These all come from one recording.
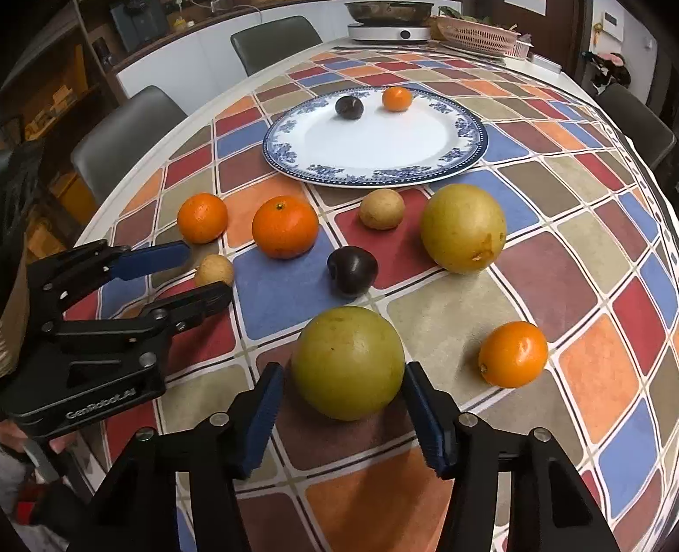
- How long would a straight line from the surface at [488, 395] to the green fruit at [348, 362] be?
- 7.9 centimeters
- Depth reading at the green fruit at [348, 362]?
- 8.8 centimeters
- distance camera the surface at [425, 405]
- 7.9 centimeters
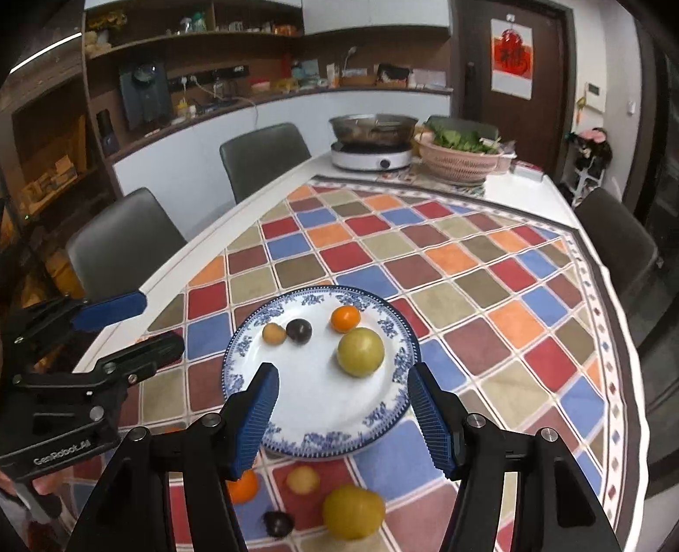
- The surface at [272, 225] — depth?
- 52.4 centimeters
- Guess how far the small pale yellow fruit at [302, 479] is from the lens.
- 17.0 centimeters
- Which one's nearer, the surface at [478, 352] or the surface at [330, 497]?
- The surface at [330, 497]
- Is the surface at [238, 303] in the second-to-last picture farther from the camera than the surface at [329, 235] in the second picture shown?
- No
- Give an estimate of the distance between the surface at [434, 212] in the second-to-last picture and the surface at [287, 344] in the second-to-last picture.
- 10.3 centimeters
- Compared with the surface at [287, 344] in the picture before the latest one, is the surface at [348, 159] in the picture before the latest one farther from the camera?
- Yes
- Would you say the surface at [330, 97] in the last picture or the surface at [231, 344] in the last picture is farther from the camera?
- The surface at [330, 97] in the last picture
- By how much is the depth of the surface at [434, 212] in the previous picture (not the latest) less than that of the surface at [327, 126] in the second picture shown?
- 161.5 centimeters
